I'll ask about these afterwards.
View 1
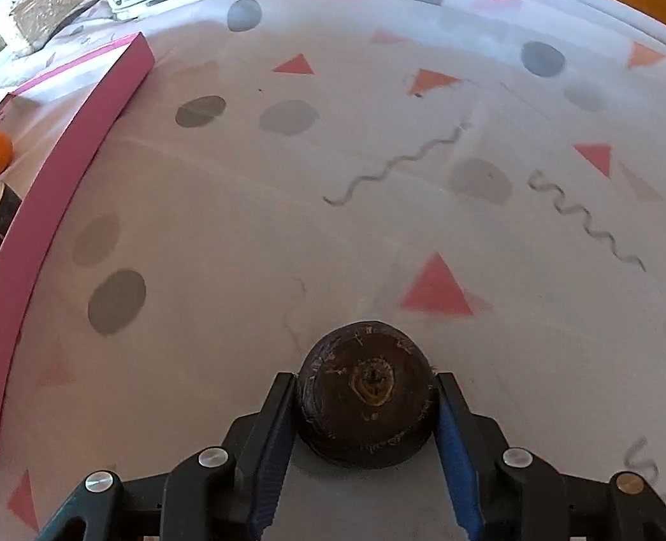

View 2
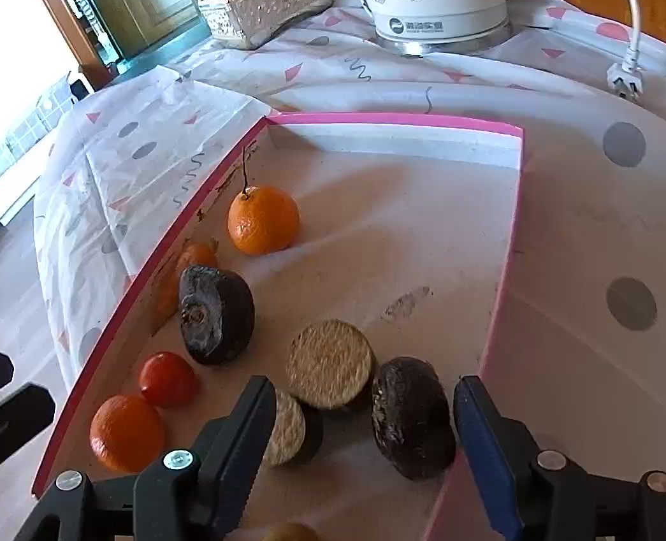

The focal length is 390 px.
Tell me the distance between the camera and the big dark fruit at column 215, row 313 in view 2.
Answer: 17.5 centimeters
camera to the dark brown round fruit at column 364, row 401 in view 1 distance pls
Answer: 10.1 centimeters
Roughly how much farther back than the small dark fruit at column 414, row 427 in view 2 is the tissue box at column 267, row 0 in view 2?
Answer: 33.8 centimeters
